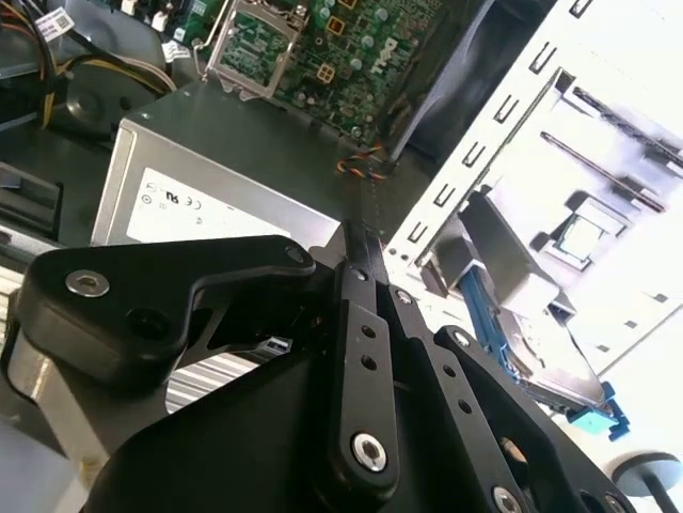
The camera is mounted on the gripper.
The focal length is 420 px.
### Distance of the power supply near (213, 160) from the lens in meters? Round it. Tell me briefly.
The camera is 0.20 m from the power supply near (213, 160).

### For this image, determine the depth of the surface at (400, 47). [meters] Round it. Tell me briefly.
Around 0.30 m.

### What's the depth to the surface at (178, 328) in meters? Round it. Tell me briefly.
It's about 0.07 m away.

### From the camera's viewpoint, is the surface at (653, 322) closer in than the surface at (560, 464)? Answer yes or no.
No.

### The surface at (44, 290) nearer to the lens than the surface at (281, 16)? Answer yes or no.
Yes.

